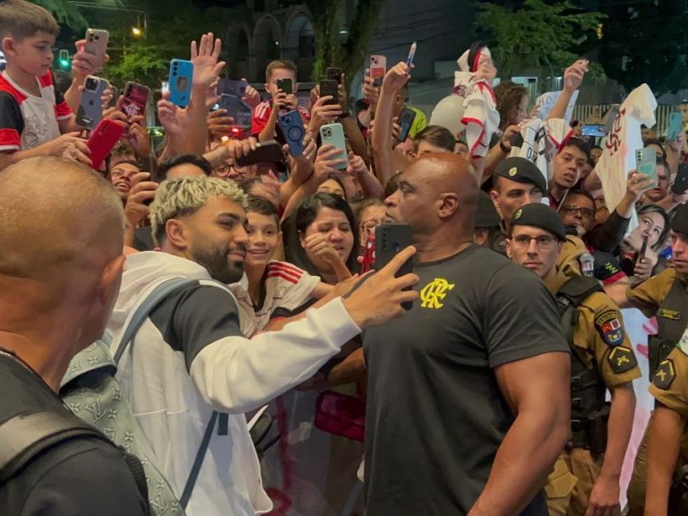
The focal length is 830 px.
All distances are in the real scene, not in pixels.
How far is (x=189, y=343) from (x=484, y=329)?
3.42ft

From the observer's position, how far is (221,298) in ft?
8.10

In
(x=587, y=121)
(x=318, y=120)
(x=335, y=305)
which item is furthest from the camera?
(x=587, y=121)

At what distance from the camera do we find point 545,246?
4.09 m

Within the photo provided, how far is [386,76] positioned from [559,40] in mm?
23252

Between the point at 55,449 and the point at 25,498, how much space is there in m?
0.09

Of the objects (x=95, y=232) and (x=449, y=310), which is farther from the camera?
(x=449, y=310)

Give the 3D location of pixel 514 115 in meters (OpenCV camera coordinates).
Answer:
(1.55, -1.30, 7.48)

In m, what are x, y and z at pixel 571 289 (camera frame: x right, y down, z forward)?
(1.11, 0.16, 4.03)

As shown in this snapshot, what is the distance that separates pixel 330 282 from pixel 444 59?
3064 centimetres

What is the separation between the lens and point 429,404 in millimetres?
2915

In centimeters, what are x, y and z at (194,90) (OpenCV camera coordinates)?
(-92, -104, 512)

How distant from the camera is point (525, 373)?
2735mm

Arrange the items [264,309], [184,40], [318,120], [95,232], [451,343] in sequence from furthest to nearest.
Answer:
[184,40] → [318,120] → [264,309] → [451,343] → [95,232]

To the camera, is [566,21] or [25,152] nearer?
[25,152]

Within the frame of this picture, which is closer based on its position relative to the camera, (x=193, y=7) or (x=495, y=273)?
(x=495, y=273)

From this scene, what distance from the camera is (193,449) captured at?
2.52 metres

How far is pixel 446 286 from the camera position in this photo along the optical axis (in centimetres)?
294

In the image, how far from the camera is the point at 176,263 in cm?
268

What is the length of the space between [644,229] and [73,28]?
20.8m

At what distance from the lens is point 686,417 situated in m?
3.35

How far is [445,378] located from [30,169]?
1.70 m

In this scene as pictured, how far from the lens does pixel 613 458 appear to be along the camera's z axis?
3691 mm
